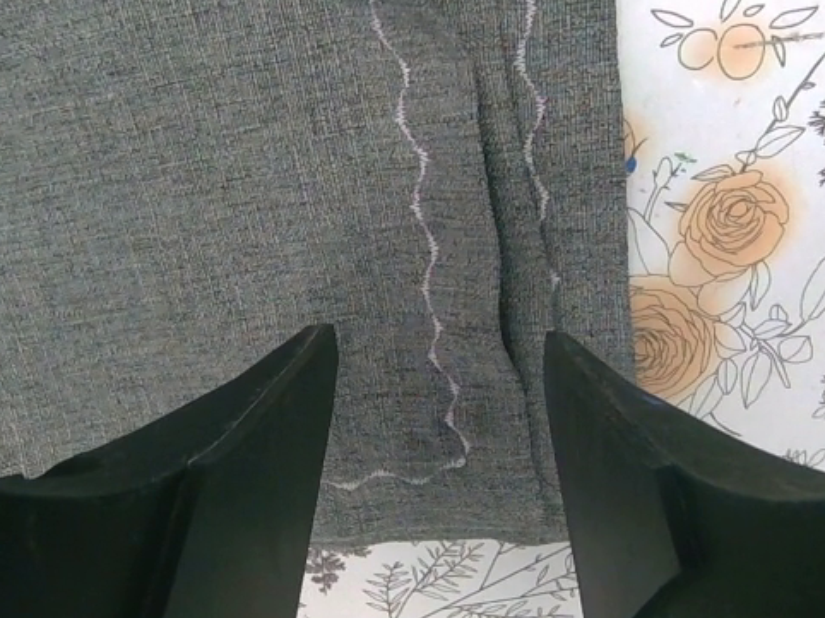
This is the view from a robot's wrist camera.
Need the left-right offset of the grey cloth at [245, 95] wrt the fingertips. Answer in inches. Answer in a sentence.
Centering the tool tip on the grey cloth at [245, 95] calls for a sideways translation of 1.9 in to the left.
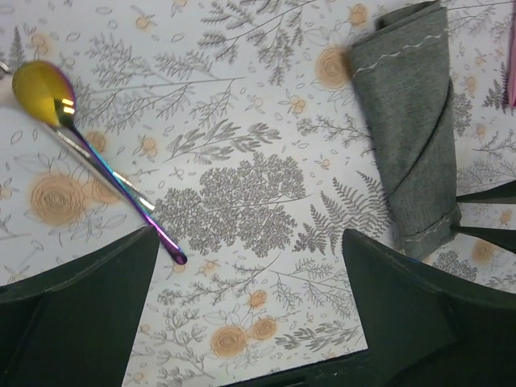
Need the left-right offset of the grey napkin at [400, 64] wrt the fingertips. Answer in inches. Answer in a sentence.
Centering the tool tip on the grey napkin at [400, 64] calls for a sideways translation of 5.6 in to the right.
